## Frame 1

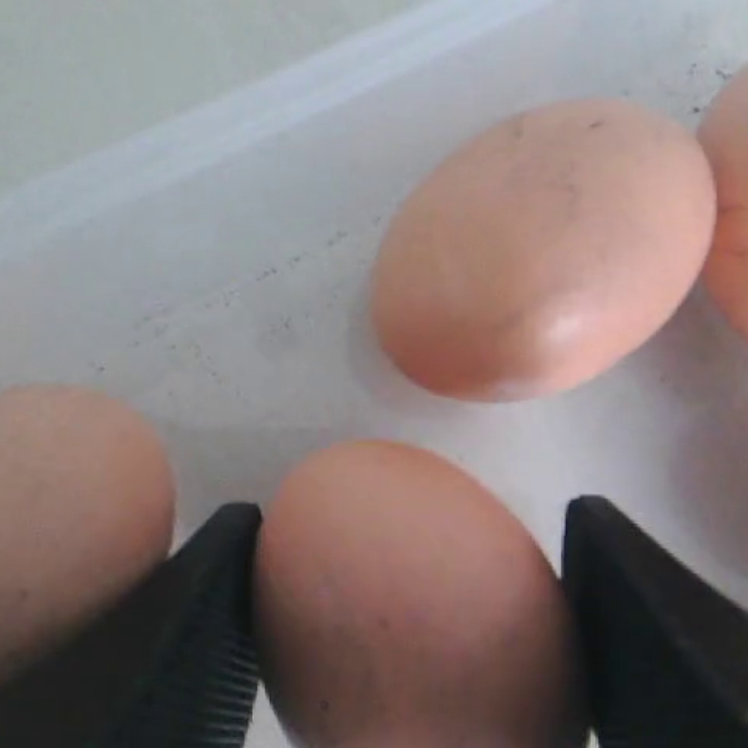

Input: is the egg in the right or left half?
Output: right
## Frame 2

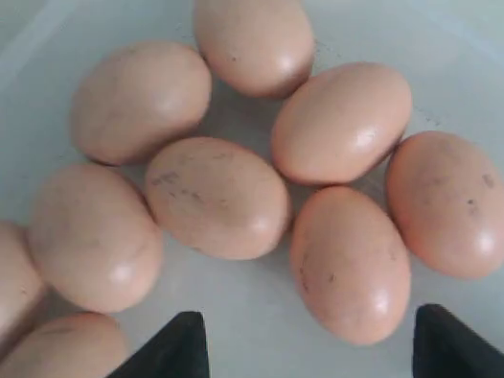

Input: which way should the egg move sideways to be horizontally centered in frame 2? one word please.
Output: left
